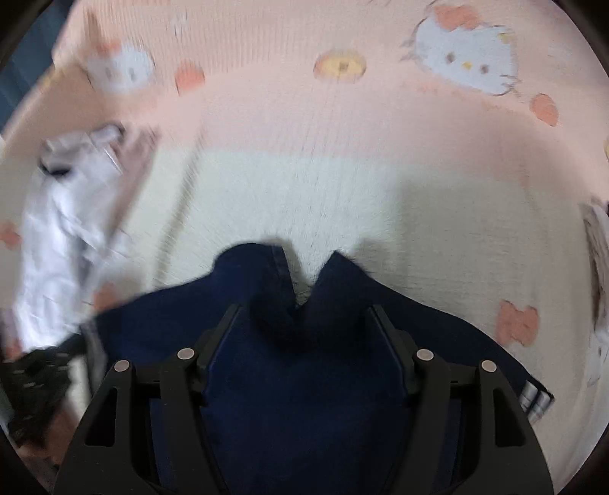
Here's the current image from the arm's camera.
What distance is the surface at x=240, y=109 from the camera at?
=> About 0.220 m.
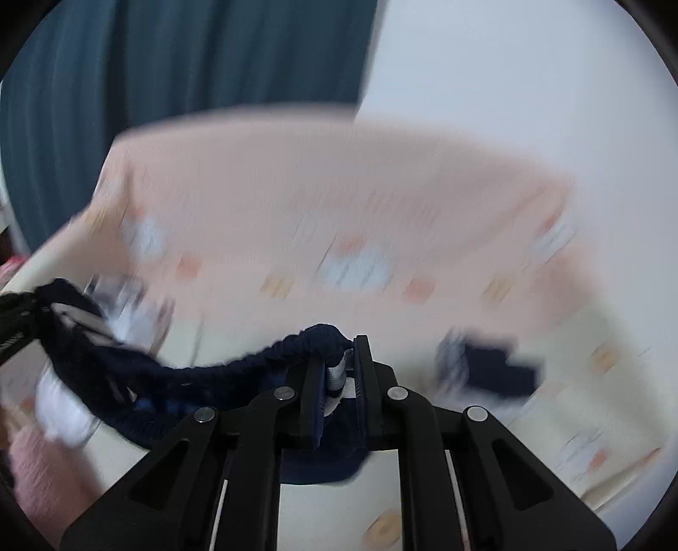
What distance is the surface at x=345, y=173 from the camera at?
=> About 0.519 m.
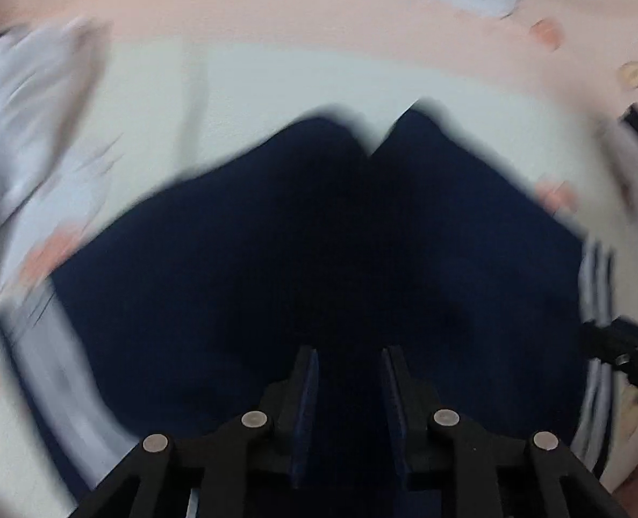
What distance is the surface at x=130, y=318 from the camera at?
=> About 0.147 m.
